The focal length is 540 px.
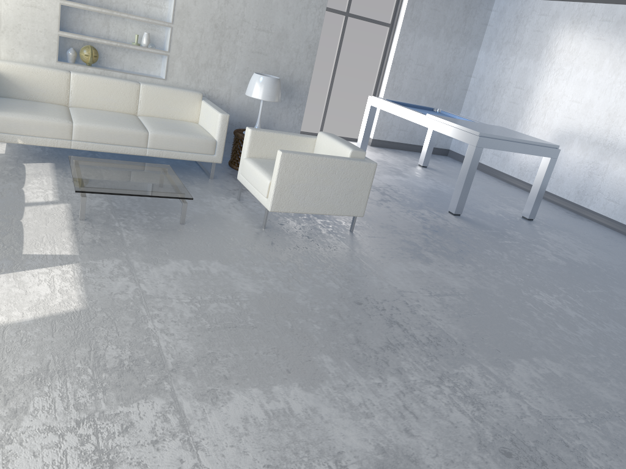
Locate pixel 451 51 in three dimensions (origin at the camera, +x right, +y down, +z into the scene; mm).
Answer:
(2117, -2799, 8288)

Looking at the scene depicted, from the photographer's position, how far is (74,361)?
2.11 metres

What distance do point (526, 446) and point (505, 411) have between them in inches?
8.7

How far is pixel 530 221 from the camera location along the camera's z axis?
5.95 metres

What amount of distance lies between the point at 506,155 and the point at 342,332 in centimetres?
608

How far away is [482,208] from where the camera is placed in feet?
19.8

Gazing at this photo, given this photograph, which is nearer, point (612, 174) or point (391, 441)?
point (391, 441)

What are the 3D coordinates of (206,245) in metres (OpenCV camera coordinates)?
(-0.68, 0.07, 3.43)

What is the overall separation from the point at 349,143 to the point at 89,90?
7.56 feet

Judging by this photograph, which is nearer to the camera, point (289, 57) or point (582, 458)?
point (582, 458)

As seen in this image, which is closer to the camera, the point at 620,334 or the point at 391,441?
the point at 391,441

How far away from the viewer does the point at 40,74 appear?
4452 mm

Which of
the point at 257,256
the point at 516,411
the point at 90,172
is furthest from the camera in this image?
the point at 90,172

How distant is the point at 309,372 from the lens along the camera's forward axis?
2.39m

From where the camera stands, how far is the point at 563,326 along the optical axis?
347 cm

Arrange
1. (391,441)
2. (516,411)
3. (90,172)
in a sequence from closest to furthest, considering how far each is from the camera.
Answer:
(391,441)
(516,411)
(90,172)

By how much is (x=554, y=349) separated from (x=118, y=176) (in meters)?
3.00

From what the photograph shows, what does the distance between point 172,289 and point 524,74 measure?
670 cm

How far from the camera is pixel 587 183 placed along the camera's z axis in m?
6.81

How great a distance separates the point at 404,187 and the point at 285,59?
194 cm

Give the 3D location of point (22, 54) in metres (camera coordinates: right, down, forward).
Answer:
(-2.43, -1.51, 4.55)

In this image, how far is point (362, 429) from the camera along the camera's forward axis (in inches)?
82.9

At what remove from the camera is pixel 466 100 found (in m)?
8.72
